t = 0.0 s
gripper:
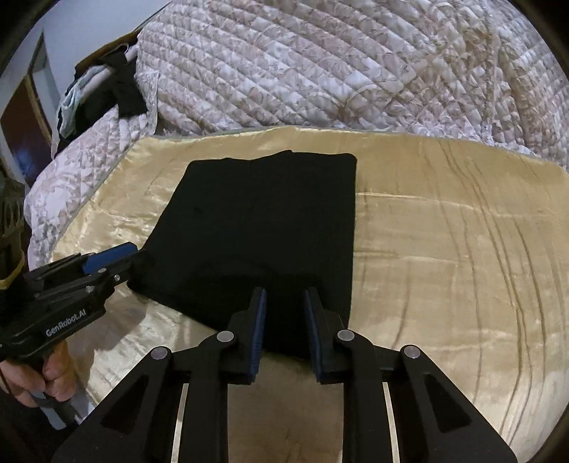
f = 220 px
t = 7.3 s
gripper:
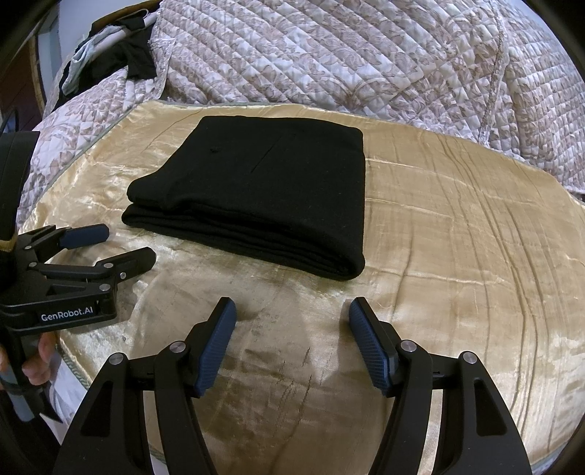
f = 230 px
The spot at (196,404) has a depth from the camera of 3.3 inches.
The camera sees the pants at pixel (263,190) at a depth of 5.7 inches.
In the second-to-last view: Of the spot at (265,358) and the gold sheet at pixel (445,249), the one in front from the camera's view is the spot at (265,358).
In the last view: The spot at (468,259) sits 5.1 inches from the camera.
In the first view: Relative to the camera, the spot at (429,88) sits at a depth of 9.8 inches.
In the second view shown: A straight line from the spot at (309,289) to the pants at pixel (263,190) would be 2.7 inches long.
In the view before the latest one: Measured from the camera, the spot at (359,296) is 5.5 inches away.
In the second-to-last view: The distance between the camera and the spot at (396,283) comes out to 5.4 inches.
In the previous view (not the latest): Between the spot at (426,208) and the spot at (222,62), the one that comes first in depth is the spot at (426,208).
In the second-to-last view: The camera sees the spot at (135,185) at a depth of 13.5 inches.
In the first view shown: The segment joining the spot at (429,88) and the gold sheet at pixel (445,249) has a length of 12.5 inches.
